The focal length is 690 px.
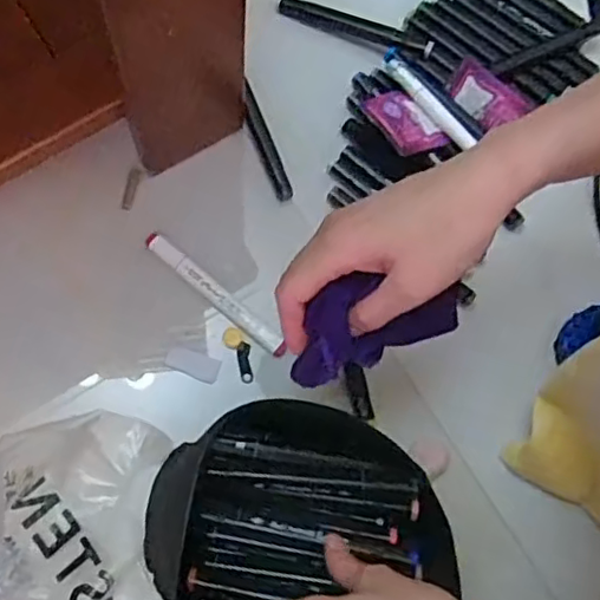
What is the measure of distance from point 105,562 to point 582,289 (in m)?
0.466

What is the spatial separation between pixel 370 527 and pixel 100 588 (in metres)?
0.208

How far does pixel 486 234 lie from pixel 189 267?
0.947 feet

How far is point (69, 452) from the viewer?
1.807ft

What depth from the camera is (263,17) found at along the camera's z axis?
2.216ft

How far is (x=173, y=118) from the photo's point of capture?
0.587 meters

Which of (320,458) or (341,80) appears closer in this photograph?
(320,458)

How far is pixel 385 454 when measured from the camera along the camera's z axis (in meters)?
0.472

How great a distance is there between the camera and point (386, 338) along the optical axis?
406mm

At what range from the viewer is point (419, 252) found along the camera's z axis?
0.370 m

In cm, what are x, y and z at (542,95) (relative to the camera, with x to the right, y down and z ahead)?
(21.8, -18.7, 65.9)

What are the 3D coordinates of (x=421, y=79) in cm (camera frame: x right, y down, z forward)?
(10.4, -19.4, 62.2)

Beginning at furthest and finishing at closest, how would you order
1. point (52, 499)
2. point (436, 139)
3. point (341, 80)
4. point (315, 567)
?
point (341, 80) → point (436, 139) → point (52, 499) → point (315, 567)

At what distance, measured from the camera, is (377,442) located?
18.46 inches

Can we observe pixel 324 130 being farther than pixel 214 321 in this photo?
Yes

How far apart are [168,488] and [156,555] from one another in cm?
5.2

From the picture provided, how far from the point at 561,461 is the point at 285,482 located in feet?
0.706

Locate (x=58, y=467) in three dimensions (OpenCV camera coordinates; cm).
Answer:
(-19.8, 13.7, 54.5)

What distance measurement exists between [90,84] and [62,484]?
0.328 m

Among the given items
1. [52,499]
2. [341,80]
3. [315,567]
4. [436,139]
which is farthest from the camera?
[341,80]

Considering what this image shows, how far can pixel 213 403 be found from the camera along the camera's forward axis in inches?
22.37

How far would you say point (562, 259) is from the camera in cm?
64.5

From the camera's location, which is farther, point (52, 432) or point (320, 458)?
point (52, 432)
